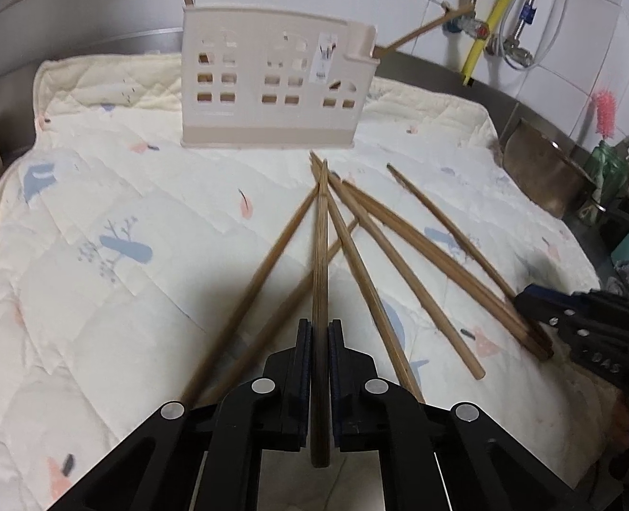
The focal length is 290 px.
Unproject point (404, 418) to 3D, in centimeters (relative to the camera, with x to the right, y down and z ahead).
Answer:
(2.3, 4.3, 6.6)

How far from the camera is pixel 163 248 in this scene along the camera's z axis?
17.6 cm

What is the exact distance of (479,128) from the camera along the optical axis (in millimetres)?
460

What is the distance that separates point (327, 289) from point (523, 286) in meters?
0.188

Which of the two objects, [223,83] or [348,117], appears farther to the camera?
[348,117]

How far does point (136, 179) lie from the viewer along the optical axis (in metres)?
0.214

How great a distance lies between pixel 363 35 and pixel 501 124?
0.433m

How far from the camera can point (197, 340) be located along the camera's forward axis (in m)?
0.141

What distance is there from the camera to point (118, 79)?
233 mm

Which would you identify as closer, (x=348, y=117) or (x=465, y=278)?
(x=465, y=278)

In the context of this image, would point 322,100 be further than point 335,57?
Yes

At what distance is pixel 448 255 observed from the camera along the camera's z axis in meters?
0.211

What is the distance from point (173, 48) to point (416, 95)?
35.7 centimetres

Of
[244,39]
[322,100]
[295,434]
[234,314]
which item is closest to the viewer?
[295,434]

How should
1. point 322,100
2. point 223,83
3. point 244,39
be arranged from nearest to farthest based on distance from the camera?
point 244,39 → point 223,83 → point 322,100

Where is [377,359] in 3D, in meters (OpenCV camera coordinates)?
(0.035, 0.058, 0.153)

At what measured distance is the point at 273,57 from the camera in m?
0.213

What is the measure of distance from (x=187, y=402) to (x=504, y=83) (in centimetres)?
71.2

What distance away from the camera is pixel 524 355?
0.552 feet

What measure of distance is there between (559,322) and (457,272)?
9.0 cm

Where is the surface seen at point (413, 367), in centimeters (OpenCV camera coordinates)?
(5.6, 6.4, 15.3)

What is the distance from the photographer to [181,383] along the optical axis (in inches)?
4.87

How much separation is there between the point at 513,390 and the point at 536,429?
0.036m
